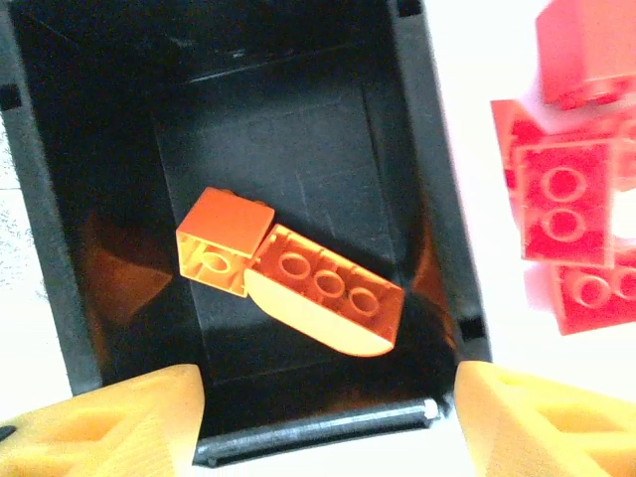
Which way does the black container at (296, 104) have to go in the picture to reach the orange lego at (222, 233)? Up or down? -> Down
If the gripper moves right, does it get farther from the orange lego at (222, 233)? -> Yes
Is the claw hovering to the left of the black container at (296, 104)? -> No
